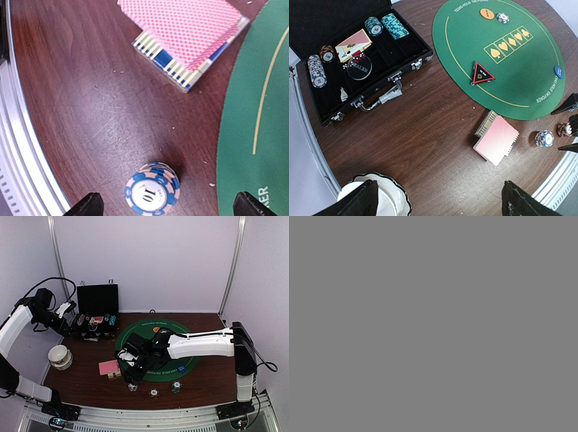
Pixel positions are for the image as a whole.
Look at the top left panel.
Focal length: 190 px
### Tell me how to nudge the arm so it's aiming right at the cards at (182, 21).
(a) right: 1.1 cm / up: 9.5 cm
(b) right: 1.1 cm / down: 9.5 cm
(a)

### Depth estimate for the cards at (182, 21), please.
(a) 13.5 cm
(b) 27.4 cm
(a)

